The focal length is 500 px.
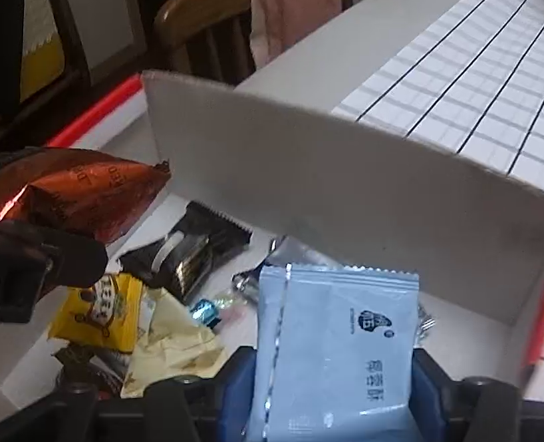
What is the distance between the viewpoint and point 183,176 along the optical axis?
364mm

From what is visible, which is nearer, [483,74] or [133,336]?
[133,336]

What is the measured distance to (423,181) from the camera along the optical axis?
0.251 meters

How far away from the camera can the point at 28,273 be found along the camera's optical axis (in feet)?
0.368

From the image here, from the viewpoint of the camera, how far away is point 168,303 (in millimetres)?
226

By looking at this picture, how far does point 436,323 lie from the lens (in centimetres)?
28.7

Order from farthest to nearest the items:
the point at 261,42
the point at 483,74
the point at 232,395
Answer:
the point at 261,42 > the point at 483,74 > the point at 232,395

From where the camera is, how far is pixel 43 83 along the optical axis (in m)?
1.705

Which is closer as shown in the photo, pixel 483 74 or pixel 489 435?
pixel 489 435

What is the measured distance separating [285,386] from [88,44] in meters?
2.101

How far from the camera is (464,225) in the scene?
0.824 feet

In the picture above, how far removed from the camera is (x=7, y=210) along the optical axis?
151mm

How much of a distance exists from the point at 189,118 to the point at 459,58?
348 mm

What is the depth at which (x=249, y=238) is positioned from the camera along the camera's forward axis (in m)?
0.334

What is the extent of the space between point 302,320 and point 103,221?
3.43 inches

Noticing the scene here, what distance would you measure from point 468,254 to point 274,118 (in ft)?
0.442

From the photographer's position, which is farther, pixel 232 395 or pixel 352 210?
pixel 352 210

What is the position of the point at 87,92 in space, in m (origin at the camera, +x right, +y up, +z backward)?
(-0.786, 0.540, -1.944)

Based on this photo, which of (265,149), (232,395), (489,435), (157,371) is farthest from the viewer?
(265,149)

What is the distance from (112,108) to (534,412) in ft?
0.953

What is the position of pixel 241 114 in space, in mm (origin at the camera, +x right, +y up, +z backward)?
(-19, 64, -295)

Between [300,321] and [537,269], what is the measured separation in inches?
6.30

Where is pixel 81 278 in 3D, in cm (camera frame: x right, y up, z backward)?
(-6.9, -2.0, -16.8)
